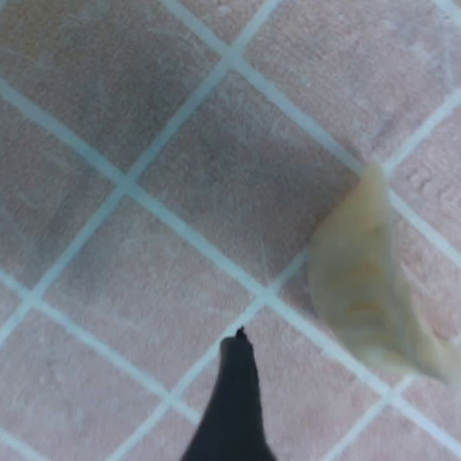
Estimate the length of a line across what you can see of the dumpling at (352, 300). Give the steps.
Actual size: about 2.6 cm
Edge pixels: (317, 316), (406, 278)
Size in pixels = sqrt((406 - 317)^2 + (316 - 278)^2) = 97 px
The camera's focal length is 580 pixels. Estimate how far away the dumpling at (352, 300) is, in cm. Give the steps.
Depth = focal length * actual size / size in pixels = 580 * 2.6 / 97 = 15.5 cm
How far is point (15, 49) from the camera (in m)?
0.14
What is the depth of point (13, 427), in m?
0.17
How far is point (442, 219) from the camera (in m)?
0.15
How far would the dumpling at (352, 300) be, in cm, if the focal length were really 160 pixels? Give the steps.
Depth = focal length * actual size / size in pixels = 160 * 2.6 / 97 = 4.3 cm
